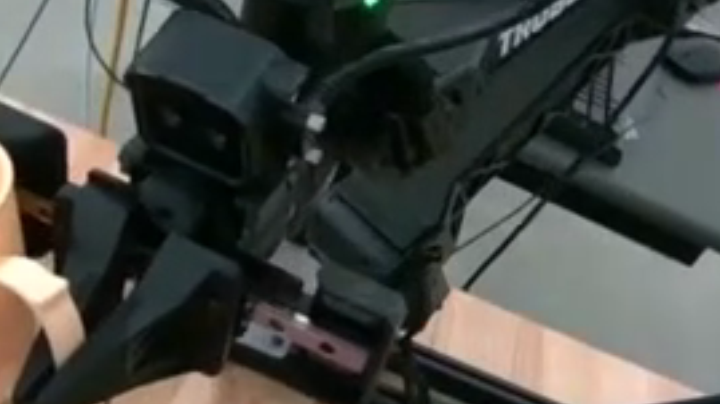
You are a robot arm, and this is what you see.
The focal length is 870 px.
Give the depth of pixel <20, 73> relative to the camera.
about 227.0 cm
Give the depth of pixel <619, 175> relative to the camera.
about 87.5 cm
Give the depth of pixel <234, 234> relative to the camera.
about 31.7 cm
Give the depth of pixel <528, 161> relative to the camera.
about 84.1 cm
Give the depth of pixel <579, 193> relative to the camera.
about 85.9 cm
